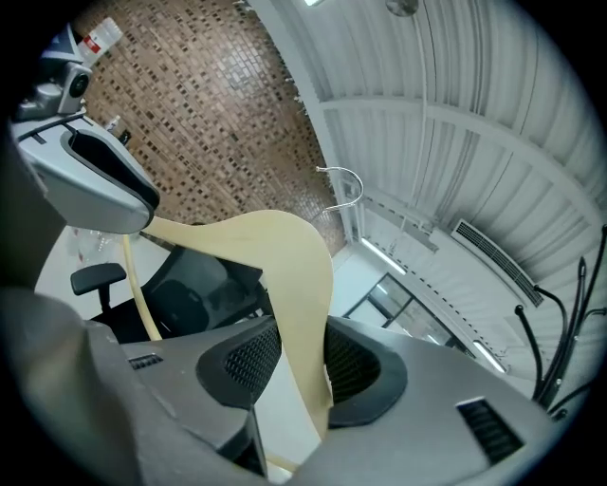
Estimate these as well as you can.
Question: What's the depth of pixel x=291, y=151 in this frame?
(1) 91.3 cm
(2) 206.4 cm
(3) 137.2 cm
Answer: 2

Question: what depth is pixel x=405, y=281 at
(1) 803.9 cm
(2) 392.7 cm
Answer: 2

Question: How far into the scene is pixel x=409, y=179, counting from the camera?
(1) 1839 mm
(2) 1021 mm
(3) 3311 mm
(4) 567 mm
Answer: 1

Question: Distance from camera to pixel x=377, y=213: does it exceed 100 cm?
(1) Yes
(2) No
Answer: 1

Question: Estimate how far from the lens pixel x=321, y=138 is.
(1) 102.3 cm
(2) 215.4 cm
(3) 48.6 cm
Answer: 2

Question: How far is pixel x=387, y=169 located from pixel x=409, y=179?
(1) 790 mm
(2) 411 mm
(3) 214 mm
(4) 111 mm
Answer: 2

